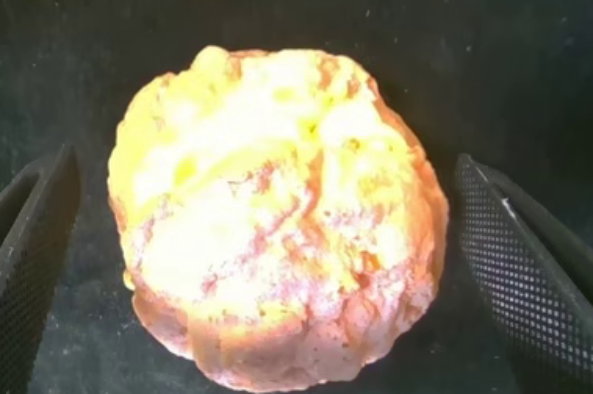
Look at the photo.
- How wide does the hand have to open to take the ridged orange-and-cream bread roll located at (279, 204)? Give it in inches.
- ~2.6 inches
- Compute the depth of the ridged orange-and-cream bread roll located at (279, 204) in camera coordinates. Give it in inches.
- ~3.5 inches
